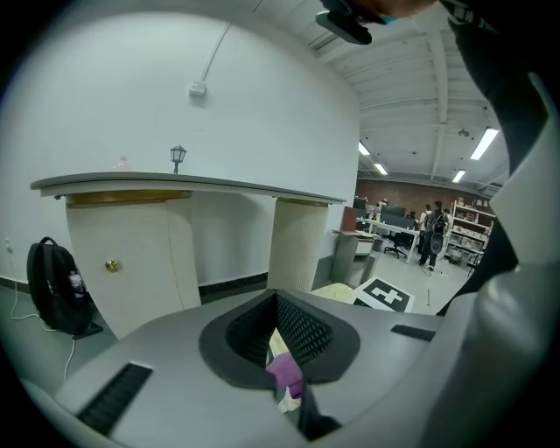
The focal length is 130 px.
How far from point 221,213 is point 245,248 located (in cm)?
30.3

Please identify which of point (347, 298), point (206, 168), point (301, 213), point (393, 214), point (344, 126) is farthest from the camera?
point (393, 214)

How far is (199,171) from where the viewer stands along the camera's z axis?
642mm

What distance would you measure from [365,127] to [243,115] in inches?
119.35

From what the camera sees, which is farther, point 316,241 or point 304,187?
point 304,187

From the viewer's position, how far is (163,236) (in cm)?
24.2

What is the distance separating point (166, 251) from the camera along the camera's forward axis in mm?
254

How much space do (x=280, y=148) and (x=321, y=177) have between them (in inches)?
20.76

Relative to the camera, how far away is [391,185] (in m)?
4.331

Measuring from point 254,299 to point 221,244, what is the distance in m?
0.801

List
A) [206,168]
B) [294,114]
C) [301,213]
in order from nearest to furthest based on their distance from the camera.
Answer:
[301,213]
[206,168]
[294,114]

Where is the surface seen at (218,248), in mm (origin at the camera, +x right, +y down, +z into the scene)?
(-378, 162, 803)

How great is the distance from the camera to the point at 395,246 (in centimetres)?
279.8

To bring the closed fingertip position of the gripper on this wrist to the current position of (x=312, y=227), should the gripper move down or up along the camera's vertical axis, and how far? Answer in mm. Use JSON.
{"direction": "up", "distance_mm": 35}

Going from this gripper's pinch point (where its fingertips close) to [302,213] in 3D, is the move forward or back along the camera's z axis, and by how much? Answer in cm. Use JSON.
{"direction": "forward", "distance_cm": 45.9}

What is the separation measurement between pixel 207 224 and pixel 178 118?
0.634 meters

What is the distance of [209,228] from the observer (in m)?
0.747

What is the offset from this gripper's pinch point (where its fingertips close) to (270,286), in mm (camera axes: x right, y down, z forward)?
(-42, 317, 611)

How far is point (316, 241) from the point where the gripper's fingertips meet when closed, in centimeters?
54.4

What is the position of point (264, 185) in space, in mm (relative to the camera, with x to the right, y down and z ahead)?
(-31, -96, 332)

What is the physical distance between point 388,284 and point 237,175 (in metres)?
0.842

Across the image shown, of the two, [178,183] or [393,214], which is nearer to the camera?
[178,183]

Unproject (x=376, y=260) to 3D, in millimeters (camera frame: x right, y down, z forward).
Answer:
(1382, 516, 1524)

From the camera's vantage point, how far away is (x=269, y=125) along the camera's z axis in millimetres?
796

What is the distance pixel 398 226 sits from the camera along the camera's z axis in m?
2.447

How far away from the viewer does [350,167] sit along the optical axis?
4.864ft

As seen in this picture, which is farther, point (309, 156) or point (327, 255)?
point (327, 255)
